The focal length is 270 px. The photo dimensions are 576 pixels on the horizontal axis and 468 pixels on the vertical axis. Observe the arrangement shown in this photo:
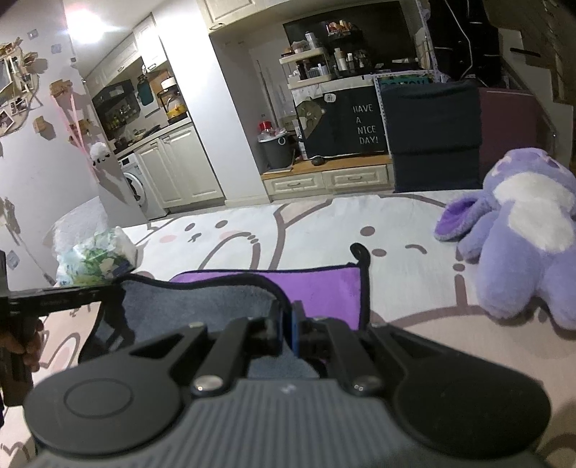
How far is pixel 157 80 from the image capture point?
2.210 m

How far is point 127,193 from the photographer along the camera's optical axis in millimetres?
1100

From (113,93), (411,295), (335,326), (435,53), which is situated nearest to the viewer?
(335,326)

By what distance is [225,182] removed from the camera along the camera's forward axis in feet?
7.449

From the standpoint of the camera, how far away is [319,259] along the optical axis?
319mm

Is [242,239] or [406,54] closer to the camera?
[242,239]

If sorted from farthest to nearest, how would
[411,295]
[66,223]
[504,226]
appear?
[66,223]
[411,295]
[504,226]

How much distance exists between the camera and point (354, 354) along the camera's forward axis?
69mm

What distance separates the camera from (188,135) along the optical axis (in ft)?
6.805

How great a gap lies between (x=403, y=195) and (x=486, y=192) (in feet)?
0.461

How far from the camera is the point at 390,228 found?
1.063ft

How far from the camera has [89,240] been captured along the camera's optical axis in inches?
16.03

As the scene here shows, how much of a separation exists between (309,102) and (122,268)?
172.9cm

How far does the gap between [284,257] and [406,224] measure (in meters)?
0.164

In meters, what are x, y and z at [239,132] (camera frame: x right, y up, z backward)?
(-0.368, 0.866, -1.919)

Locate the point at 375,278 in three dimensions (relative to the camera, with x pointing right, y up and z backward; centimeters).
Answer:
(9.2, -3.5, -26.8)

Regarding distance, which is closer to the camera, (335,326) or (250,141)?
(335,326)

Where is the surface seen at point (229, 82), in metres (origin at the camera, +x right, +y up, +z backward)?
(-0.437, 1.221, -1.712)

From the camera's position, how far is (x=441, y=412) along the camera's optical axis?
0.134 feet

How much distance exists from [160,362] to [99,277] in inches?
18.64

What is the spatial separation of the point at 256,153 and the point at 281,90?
0.623 meters

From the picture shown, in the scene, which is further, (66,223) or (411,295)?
(66,223)

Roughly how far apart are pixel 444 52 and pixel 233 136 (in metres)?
1.643
